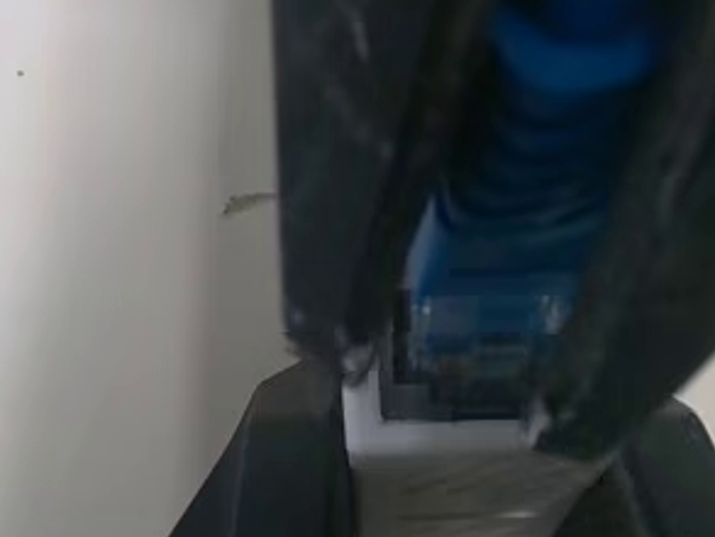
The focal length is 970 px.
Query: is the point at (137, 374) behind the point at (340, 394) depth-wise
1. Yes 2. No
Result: 1
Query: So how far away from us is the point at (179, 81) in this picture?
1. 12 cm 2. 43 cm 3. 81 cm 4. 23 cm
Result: 1
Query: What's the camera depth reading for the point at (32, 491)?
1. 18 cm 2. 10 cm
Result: 2
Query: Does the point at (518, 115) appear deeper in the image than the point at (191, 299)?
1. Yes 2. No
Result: 2
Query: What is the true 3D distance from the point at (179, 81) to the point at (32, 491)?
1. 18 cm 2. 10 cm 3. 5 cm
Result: 3
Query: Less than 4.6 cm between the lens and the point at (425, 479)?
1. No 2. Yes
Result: 1
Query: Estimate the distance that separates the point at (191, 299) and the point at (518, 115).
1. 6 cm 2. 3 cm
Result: 1
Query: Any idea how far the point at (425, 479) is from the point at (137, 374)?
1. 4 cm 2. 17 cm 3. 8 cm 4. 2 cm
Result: 1
